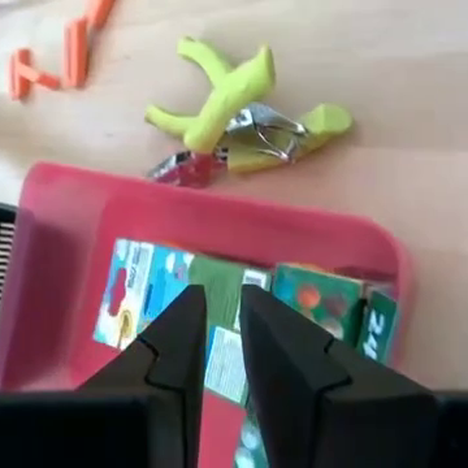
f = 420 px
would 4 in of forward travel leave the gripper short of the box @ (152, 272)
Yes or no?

yes

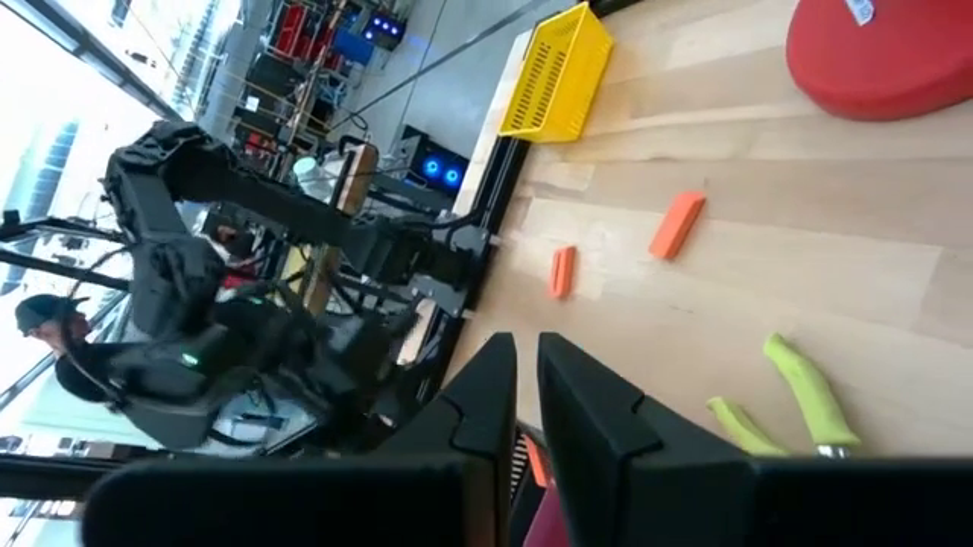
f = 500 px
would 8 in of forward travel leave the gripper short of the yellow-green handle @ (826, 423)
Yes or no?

no

